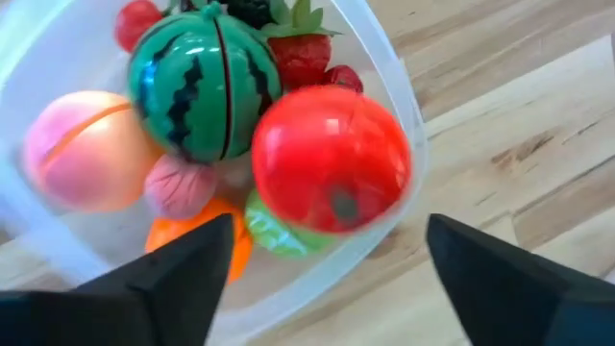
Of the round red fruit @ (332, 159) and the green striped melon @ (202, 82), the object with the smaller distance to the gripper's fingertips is the round red fruit.
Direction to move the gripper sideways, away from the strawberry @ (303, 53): right.
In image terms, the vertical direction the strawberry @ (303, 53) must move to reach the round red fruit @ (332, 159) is down.
